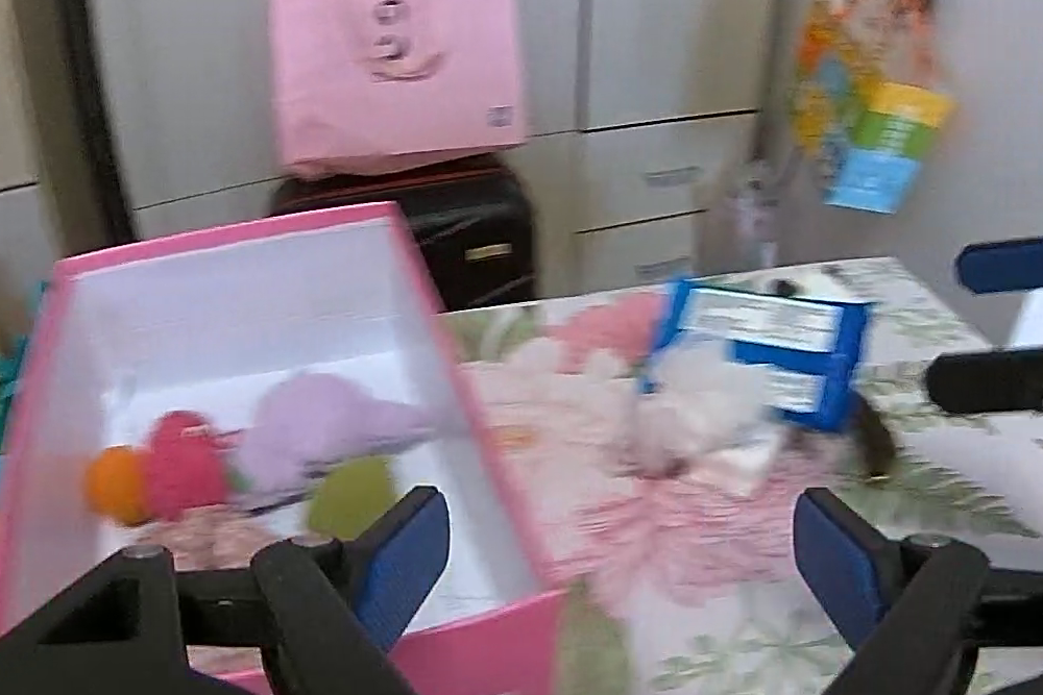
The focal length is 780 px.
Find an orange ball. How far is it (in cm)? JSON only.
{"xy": [114, 483], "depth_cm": 33.1}
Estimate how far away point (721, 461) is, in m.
0.416
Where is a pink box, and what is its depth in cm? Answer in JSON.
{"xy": [200, 319], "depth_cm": 41.9}
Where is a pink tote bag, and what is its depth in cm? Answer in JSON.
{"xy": [397, 65], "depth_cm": 90.6}
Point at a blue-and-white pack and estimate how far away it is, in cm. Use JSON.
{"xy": [809, 338], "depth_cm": 43.9}
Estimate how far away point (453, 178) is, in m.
0.992
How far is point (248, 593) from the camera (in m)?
0.087
